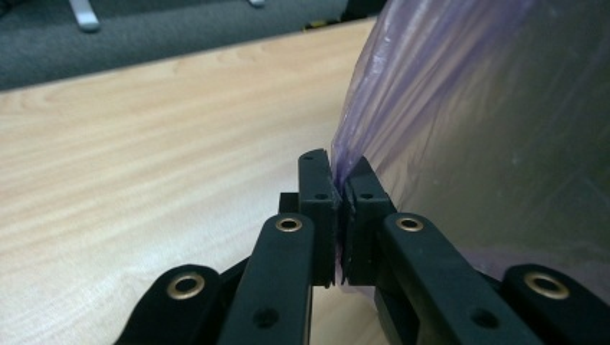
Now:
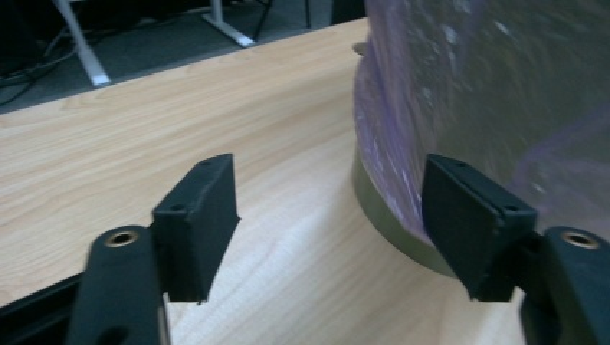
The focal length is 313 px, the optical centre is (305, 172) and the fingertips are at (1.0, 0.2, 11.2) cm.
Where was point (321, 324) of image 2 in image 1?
out of view
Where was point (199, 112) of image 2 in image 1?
[182, 139]
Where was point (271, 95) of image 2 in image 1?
[278, 121]
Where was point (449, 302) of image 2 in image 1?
out of view
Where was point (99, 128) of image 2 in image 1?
[42, 152]
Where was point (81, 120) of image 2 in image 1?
[17, 134]
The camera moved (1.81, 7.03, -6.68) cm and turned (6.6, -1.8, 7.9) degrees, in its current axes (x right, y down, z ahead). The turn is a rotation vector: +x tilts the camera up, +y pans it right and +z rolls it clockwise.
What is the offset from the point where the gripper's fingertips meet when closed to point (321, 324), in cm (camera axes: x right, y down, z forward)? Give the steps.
Match in image 1: out of view, so can't triangulate
Estimated depth: about 17.5 cm
Right of the camera = (x - centre x) * depth / focal length = (321 - 305) * 17.5 / 313 = 0.9 cm
Down from the camera = (y - centre y) * depth / focal length = (324 - 172) * 17.5 / 313 = 8.5 cm
Offset = (right, down, depth) - fingertips = (0.9, 8.5, 17.5) - (1.0, 0.2, 11.2) = (-0.1, 8.3, 6.3) cm
Would closing now pinch that exact spot? no
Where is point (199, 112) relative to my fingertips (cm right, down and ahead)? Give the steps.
Match in image 1: (182, 139)
Lens distortion: small
With the camera's turn undone = (182, 139) rotated by (-6.6, 1.8, -7.9) degrees = (193, 192)
Parallax in y = 192 - 112 = 80 px
Pixels from centre = 192 - 172 = 20 px
Depth = (focal length * move down - pixels from centre * move ahead) / parallax = (313 * 7.03 - 20 * (-6.68)) / 80 = (2200.39 - (-133.6)) / 80 = 2333.99 / 80 = 29.2 cm
Right of the camera = (x - centre x) * depth / focal length = (199 - 305) * 29.2 / 313 = -9.9 cm
Down from the camera = (y - centre y) * depth / focal length = (112 - 172) * 29.2 / 313 = -5.6 cm
Offset = (right, down, depth) - fingertips = (-9.9, -5.6, 29.2) - (1.0, 0.2, 11.2) = (-10.9, -5.8, 18.0) cm
Would closing now pinch that exact spot? no
